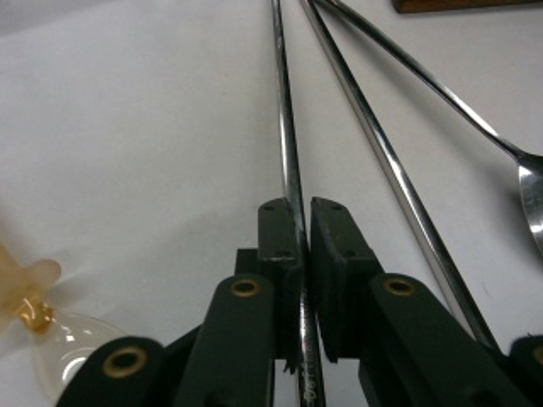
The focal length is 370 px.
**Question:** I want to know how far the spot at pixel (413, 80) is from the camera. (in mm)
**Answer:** 175mm.

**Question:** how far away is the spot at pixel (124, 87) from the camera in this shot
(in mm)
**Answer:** 161mm.

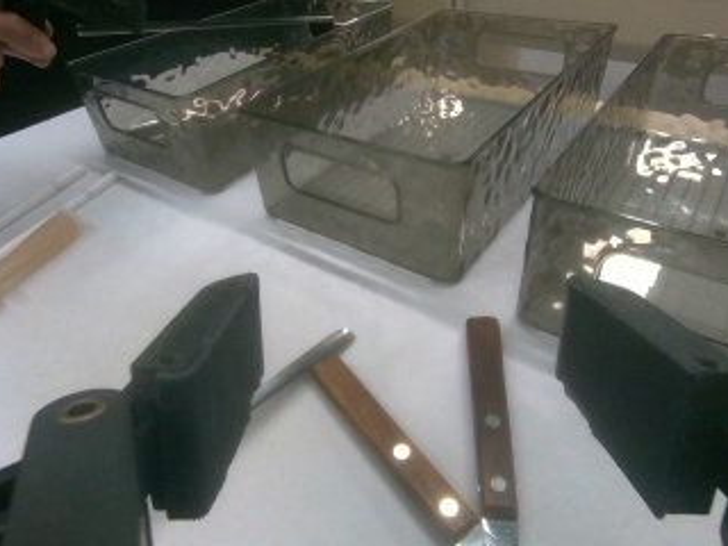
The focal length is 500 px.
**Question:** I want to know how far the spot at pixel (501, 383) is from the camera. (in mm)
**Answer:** 216mm.

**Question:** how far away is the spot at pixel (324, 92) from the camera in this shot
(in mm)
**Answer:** 358mm.

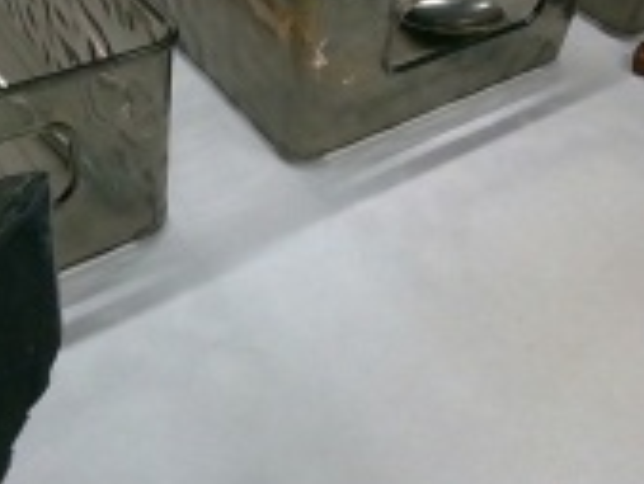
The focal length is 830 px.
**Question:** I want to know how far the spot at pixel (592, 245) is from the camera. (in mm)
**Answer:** 294mm.

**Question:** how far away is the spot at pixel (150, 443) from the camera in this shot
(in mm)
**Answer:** 225mm.

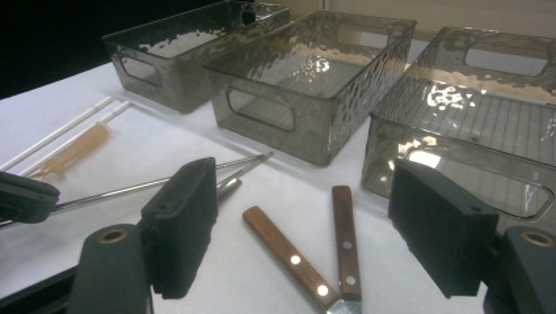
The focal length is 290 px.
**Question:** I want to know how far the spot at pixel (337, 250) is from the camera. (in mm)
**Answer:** 203mm.

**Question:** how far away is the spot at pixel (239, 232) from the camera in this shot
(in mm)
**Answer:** 230mm.

